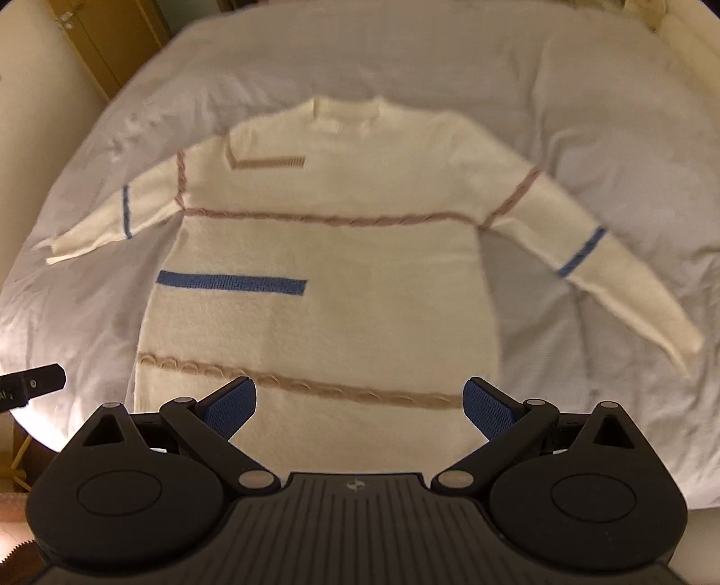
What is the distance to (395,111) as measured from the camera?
498 mm

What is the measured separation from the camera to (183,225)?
1.498ft

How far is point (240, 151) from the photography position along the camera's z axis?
514 mm

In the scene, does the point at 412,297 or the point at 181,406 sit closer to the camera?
the point at 181,406

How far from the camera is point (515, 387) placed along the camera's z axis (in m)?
0.331

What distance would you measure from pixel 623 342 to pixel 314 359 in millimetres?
391

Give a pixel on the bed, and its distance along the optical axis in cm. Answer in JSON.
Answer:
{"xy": [607, 134], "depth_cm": 38.2}

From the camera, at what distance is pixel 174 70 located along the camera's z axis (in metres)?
0.684

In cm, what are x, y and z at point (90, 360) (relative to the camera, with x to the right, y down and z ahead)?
(-41.4, 8.5, 40.3)

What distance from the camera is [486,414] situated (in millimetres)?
105

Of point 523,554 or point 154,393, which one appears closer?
point 523,554

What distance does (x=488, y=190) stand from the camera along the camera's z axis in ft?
1.409

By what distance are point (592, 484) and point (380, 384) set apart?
29.7 cm

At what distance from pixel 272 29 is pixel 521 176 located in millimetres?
814

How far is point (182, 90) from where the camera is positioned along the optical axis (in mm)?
591

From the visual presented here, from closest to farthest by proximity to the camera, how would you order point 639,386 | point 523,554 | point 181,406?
point 523,554 < point 181,406 < point 639,386

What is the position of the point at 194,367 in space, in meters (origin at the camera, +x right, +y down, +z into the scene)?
(-0.194, 0.075, 0.370)

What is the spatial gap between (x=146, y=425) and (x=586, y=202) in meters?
0.546
